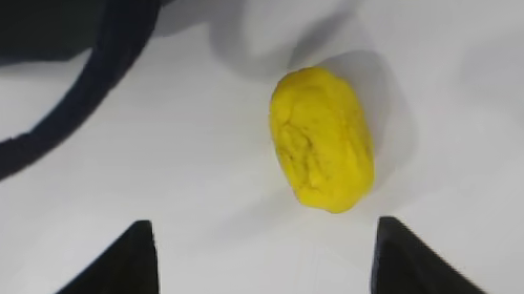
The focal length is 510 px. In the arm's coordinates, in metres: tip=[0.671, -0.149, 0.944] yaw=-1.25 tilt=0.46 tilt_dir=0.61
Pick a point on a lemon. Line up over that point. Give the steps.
Lemon: at (323, 138)
Going straight down, the gripper lands at: (293, 201)
Error right in the image ≈ 0.015 m
Error up in the image ≈ 0.030 m
Image right, in the arm's axes = (cos(yaw), sin(yaw)) = (cos(-1.25), sin(-1.25)) = (0.315, -0.949)
Image up, in the arm's axes = (-sin(yaw), cos(yaw)) = (0.949, 0.315)
Move = error right × image right + error up × image up = 0.015 × (0.315, -0.949) + 0.030 × (0.949, 0.315) = (0.033, -0.005) m
Target = tip + move = (0.671, -0.149) + (0.033, -0.005) = (0.704, -0.154) m
Distance to move = √(0.033² + (-0.005)²) = 0.033 m
Lined up already (within 0.02 m)? 0.033 ≥ 0.02, so no
